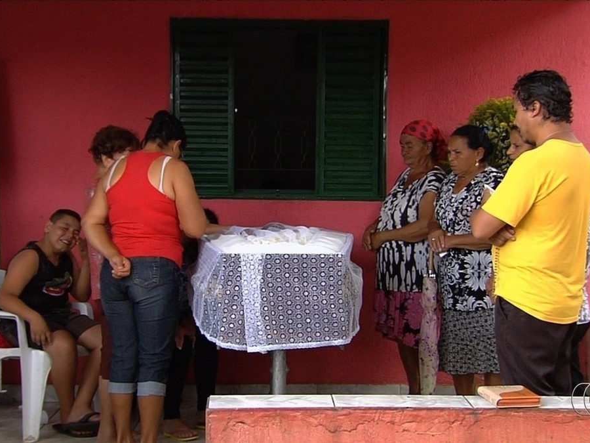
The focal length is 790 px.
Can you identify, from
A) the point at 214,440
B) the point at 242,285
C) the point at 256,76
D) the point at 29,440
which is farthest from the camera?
the point at 256,76

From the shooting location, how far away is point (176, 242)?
3470mm

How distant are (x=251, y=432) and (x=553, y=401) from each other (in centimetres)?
102

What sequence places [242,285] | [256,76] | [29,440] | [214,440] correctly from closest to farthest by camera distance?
[214,440]
[242,285]
[29,440]
[256,76]

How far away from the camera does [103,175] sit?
12.7 ft

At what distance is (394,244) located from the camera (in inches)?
159

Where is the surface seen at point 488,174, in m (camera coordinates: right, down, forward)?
(0.89, -0.22, 3.66)

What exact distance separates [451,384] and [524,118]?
243 cm

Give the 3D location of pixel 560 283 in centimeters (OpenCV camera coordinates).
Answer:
(92, 21, 274)

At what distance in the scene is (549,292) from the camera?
274cm

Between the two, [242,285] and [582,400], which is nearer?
[582,400]

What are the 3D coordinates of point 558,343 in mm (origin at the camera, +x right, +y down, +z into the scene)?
(939, 434, 2817)

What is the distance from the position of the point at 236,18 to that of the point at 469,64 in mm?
1398

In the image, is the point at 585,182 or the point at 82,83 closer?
the point at 585,182

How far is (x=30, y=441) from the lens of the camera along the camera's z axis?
398cm

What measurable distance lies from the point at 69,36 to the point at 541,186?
3018 millimetres

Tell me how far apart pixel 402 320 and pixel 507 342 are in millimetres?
1211

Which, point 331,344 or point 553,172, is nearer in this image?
point 553,172

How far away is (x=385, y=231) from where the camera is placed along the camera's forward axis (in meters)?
4.08

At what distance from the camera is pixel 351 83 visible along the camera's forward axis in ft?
15.3

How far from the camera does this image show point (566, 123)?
278 cm

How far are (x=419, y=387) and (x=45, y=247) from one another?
6.86 ft

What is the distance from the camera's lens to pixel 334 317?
3.33 meters
